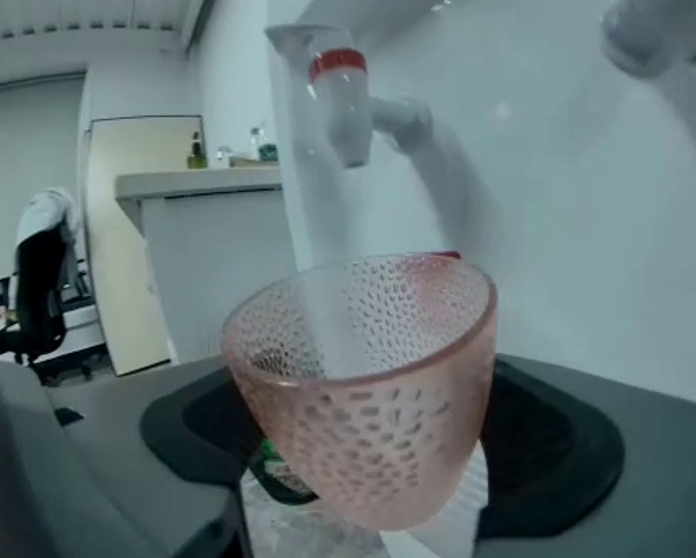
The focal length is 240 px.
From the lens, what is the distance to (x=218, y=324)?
566 mm

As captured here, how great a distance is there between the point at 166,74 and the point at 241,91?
1603 mm

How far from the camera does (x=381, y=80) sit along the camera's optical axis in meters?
0.11

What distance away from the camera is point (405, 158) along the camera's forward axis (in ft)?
0.38

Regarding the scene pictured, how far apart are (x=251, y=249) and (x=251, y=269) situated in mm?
50

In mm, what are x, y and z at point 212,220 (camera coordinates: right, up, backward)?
(-327, 129, -539)

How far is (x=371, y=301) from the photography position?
0.10 meters

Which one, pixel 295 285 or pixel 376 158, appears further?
pixel 376 158

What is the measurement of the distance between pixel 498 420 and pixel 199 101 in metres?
2.67

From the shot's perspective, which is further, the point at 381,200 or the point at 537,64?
the point at 381,200

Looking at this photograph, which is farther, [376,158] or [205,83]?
[205,83]

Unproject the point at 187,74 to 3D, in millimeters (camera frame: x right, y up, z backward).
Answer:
(-1646, 1904, -1662)

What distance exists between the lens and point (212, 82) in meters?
1.34

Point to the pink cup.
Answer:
[366, 376]

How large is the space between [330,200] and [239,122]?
4.307 feet

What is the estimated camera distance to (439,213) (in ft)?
0.36

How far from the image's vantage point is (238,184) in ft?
1.75

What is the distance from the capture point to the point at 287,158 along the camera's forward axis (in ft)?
0.49
